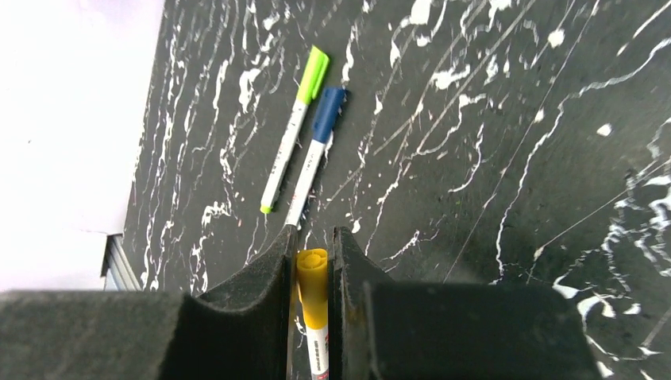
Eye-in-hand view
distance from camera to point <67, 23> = 44.5 cm.
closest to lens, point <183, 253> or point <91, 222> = Point <183, 253>.
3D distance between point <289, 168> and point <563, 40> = 20.0 cm.
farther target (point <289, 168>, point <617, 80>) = Point <289, 168>.
